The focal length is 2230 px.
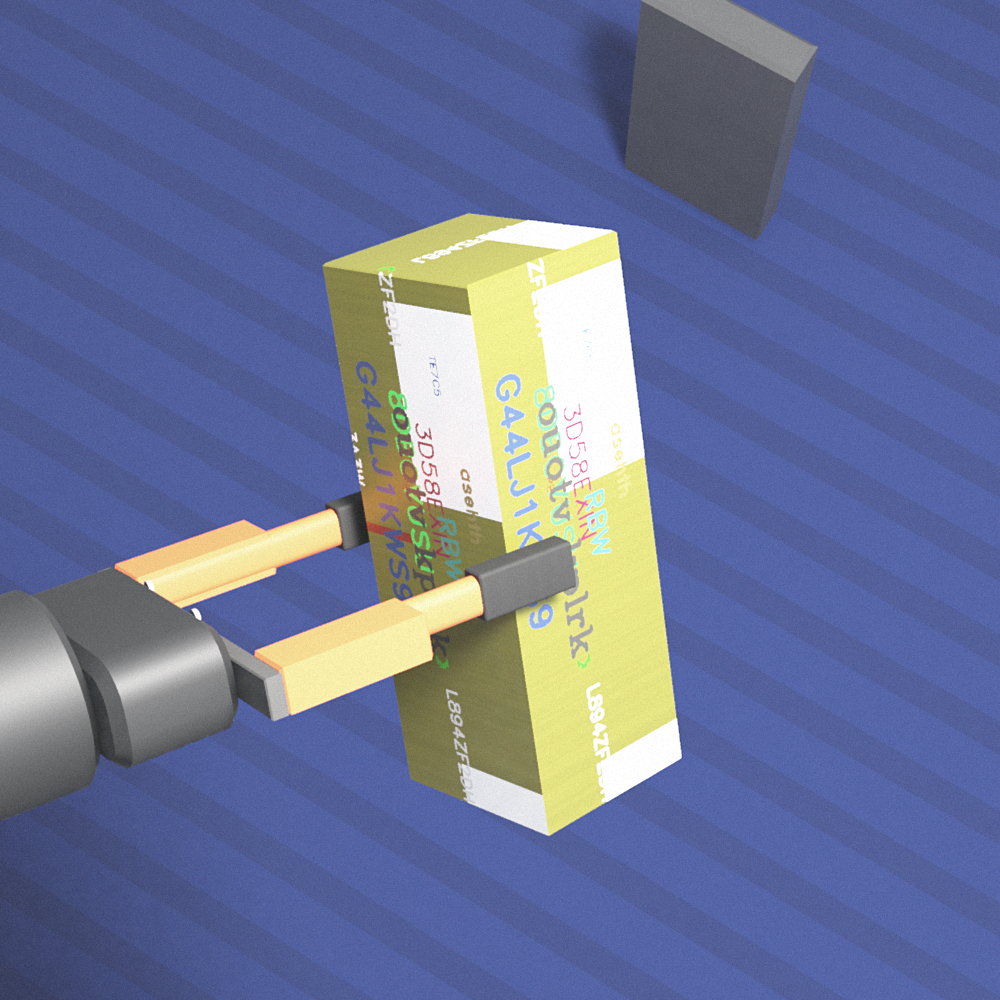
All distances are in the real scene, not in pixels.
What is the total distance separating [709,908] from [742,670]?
0.593ft

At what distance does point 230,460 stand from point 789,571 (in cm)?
44.1

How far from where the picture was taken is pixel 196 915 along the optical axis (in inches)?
64.08

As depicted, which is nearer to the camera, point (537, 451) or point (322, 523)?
point (537, 451)

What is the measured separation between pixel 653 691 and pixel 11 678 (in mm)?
230

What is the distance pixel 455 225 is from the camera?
750 mm

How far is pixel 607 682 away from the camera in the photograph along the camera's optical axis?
74.7 cm

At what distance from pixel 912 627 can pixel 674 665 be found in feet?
0.603

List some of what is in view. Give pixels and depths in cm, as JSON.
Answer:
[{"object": "box", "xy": [496, 469], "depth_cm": 69.6}]

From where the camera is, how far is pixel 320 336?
1769 millimetres

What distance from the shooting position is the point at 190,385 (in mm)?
1757

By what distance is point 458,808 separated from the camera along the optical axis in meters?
1.651

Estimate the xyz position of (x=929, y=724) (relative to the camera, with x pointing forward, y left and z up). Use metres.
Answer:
(1.668, -0.322, -0.168)

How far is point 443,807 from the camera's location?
1.651 meters

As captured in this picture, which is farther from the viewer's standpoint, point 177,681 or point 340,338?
point 340,338

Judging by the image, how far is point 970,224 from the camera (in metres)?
1.795

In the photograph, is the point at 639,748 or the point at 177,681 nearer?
the point at 177,681

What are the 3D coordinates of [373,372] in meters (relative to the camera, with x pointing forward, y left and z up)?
(0.726, 0.041, 0.042)
